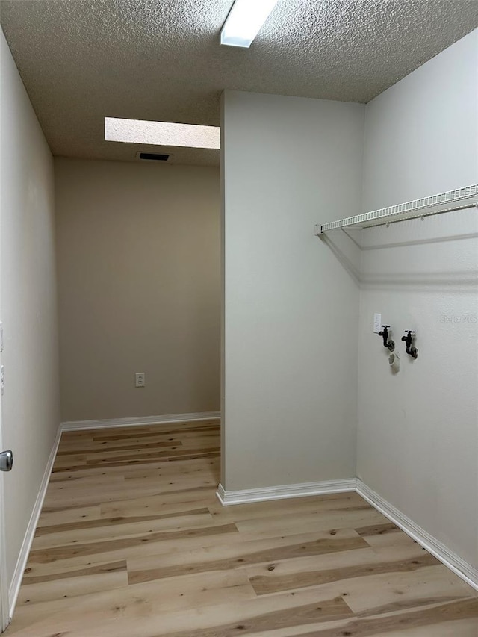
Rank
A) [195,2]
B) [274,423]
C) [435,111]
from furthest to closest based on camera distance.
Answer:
[274,423], [435,111], [195,2]

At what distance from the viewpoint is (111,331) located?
4.47 metres

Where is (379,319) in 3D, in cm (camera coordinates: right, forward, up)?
(82, 291, 0)

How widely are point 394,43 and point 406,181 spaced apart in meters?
0.67

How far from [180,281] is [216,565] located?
2.76 meters

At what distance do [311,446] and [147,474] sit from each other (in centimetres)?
117

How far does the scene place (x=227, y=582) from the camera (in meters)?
2.22

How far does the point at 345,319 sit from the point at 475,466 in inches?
46.6

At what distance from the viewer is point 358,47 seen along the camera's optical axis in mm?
2307

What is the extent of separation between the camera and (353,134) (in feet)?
9.96

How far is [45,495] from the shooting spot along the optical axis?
3.07 metres

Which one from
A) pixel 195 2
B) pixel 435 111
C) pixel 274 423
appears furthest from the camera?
pixel 274 423

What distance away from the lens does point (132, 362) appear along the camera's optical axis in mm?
4535

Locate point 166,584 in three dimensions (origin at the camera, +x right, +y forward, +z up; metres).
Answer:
(-0.32, 2.20, -1.18)

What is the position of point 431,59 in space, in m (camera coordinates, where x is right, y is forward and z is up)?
(0.94, 2.43, 1.27)

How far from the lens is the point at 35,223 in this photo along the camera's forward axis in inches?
118

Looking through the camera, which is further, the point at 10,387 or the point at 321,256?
the point at 321,256

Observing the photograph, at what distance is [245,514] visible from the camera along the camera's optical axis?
2855mm

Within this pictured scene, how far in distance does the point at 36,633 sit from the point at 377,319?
7.35ft

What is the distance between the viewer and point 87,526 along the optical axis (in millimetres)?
2705

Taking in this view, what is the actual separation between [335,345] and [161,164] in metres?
2.42

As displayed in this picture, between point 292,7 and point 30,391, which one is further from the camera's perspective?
point 30,391

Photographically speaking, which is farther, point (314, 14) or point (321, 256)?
point (321, 256)
